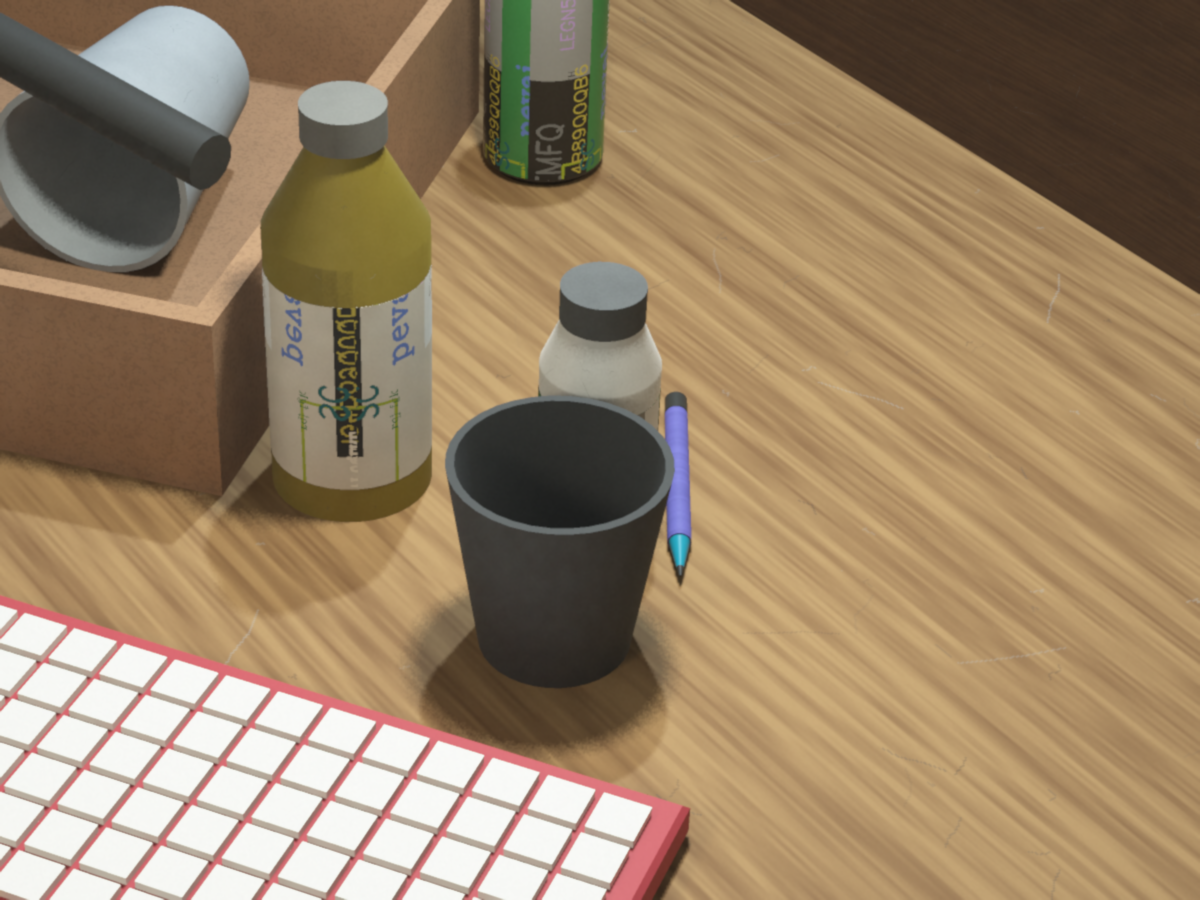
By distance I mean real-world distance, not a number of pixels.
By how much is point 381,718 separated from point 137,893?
0.347ft

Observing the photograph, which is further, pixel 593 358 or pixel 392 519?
pixel 392 519

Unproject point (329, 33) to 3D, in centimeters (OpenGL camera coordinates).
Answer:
(-12.1, 18.7, -118.2)

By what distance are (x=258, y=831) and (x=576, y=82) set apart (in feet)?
1.392

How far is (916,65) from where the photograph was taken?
10.455 ft

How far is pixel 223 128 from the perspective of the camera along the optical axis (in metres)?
1.083

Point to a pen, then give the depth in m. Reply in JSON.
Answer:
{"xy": [681, 479], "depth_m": 0.966}

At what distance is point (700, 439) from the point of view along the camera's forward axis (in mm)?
1001

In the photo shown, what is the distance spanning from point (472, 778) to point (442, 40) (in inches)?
15.83

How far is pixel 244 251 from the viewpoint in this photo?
0.957 metres

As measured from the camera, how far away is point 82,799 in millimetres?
811

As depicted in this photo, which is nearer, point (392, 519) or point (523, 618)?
point (523, 618)

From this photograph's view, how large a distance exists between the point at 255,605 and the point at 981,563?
0.259 metres

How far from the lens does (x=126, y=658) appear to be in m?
0.864

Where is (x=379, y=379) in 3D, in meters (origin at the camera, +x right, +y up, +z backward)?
(-0.077, 0.025, -0.918)

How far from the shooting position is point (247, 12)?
1188 millimetres

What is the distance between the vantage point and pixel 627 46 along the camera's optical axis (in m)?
1.250

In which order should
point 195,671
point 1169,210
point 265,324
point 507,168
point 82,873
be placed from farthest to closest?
point 1169,210
point 507,168
point 265,324
point 195,671
point 82,873
